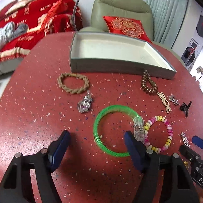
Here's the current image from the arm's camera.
how long the silver heart pendant @ x=84, y=104 in real life
(Unit: inches)

1.2 inches

I'm about to grab the silver heart pendant @ x=84, y=104. How wide is it, in inches?

0.7 inches

Next: the silver heart pendant @ x=84, y=104 or the empty grey tray @ x=111, y=65, which is closer to the camera?

the silver heart pendant

The silver heart pendant @ x=84, y=104 to the red speckled table @ x=33, y=125, how far, in inches?

3.5 inches

